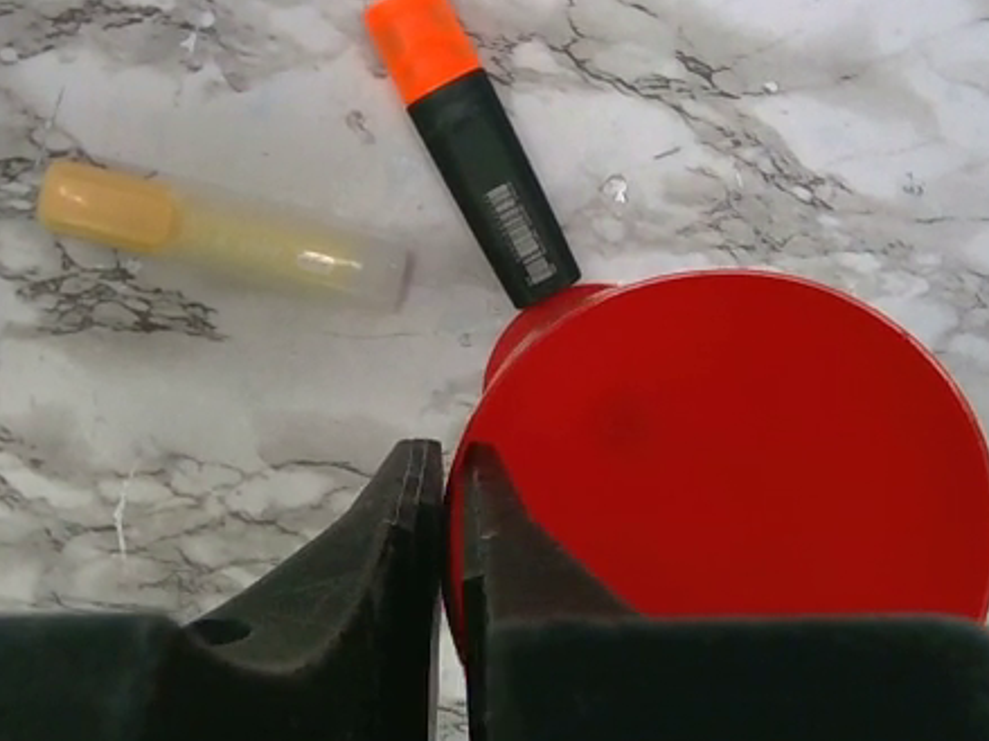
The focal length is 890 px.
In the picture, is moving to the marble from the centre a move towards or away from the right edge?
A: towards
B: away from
A: towards
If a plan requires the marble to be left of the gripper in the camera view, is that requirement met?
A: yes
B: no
B: no
